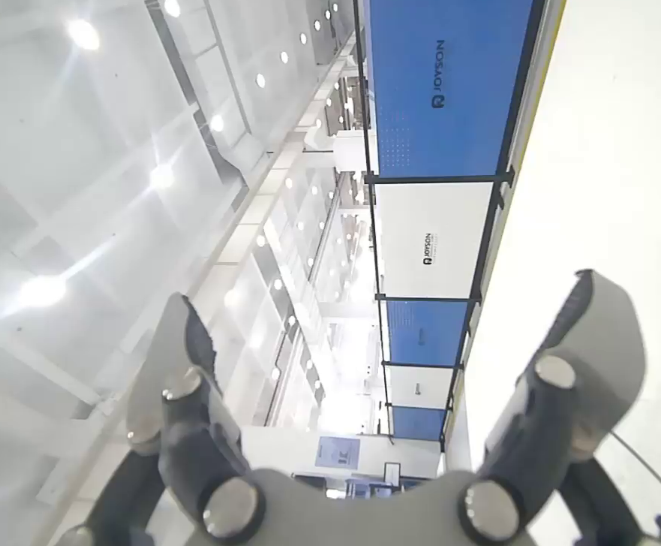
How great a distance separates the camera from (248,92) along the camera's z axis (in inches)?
188.73

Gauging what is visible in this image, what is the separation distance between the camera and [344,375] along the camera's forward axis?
6073 mm

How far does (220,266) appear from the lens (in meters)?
4.456

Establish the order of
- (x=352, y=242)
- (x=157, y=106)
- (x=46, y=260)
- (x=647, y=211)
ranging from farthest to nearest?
1. (x=352, y=242)
2. (x=157, y=106)
3. (x=46, y=260)
4. (x=647, y=211)

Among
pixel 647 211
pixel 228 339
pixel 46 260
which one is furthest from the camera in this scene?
pixel 228 339

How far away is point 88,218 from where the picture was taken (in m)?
3.347

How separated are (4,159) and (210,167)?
1890 mm

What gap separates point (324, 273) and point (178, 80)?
3.386 meters

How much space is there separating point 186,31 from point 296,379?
4923mm

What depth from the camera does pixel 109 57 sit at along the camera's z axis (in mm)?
3349

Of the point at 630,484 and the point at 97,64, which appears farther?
the point at 97,64

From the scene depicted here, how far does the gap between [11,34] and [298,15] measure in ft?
12.972

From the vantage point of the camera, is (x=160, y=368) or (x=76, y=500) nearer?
(x=160, y=368)

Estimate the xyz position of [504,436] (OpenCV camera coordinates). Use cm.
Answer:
(3.7, 3.4, 6.4)

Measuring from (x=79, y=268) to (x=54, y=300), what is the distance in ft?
0.998

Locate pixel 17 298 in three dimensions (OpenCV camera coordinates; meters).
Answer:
(-2.283, 0.191, 2.979)

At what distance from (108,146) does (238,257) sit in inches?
65.32

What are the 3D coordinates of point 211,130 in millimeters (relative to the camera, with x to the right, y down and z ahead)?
(-1396, -1757, 4439)

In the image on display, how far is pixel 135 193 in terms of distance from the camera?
3.687m

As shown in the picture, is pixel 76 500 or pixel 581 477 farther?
pixel 76 500

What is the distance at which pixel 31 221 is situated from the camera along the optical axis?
300.8 centimetres

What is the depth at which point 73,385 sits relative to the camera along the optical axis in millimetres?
3346

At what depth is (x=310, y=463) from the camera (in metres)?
4.457
